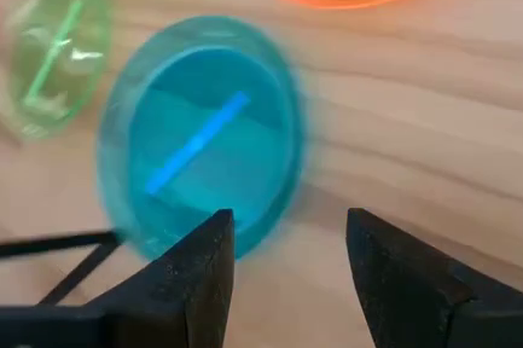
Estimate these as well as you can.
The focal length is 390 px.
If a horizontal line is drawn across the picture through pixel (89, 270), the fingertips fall above it.
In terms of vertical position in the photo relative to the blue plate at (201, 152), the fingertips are further down.
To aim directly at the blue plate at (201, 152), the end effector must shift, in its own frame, down.
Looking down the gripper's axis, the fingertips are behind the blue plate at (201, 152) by 142 mm.
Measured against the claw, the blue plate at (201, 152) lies left.
